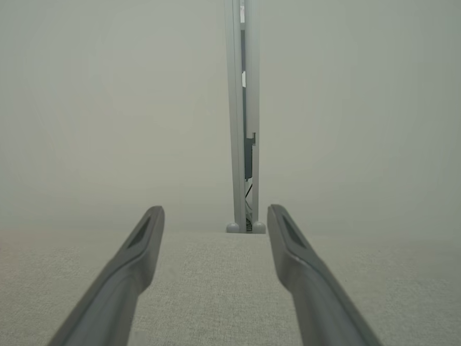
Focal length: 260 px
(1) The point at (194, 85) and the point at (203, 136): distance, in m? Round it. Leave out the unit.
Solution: 0.13
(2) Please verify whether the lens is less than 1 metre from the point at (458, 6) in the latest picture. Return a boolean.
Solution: true
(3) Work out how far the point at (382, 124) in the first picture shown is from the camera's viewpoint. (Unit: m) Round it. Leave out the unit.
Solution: 0.63
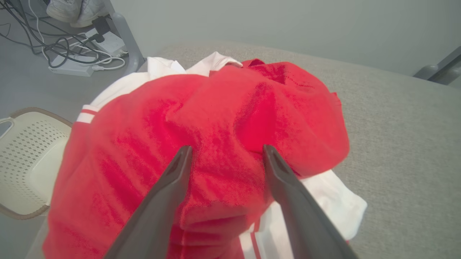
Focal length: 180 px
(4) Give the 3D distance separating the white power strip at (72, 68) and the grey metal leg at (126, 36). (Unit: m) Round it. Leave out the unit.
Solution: 0.35
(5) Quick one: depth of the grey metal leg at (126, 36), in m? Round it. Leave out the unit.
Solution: 0.59
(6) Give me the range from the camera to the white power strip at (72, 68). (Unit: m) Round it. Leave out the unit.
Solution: 0.72
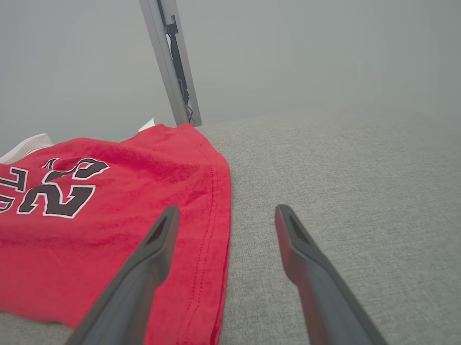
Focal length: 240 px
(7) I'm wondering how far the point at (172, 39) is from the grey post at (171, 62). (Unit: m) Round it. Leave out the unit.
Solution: 0.05
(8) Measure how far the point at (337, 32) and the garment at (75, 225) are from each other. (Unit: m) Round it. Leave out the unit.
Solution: 0.65
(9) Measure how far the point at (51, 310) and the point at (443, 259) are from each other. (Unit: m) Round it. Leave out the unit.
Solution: 0.24
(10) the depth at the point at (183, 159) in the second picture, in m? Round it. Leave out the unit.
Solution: 0.09
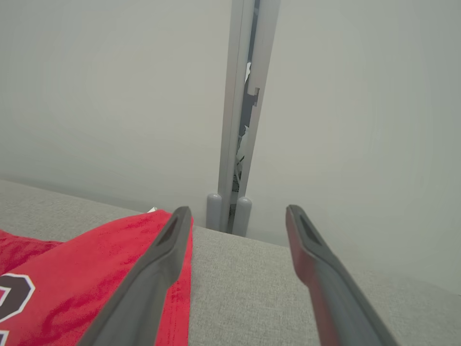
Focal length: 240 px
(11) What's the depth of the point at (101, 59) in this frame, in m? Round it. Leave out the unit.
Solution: 0.47
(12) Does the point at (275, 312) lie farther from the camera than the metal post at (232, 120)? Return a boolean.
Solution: false
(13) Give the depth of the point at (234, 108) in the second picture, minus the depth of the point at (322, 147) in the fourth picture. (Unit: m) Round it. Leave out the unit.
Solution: -0.35
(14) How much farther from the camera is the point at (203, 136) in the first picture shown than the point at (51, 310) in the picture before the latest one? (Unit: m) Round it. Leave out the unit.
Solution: 0.55
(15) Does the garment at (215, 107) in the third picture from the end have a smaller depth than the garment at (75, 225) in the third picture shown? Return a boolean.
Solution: true
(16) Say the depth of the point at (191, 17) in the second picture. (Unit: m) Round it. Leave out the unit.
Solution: 0.49
